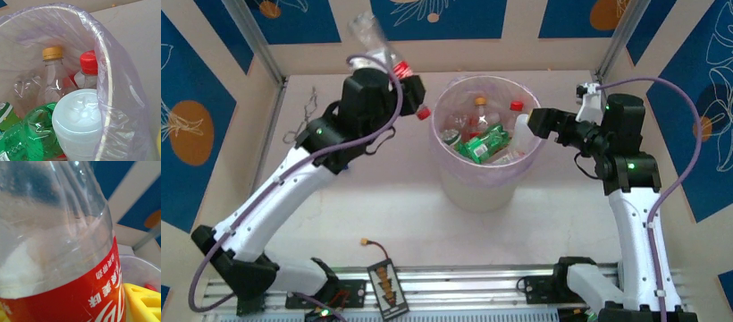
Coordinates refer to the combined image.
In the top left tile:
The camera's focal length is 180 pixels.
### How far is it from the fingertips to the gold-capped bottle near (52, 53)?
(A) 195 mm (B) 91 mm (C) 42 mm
A

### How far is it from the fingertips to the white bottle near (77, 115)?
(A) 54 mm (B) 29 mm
A

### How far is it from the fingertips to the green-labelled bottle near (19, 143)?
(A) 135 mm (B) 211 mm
A

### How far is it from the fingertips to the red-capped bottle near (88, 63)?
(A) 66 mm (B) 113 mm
B

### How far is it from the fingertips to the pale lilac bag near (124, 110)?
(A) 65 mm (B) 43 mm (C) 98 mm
B

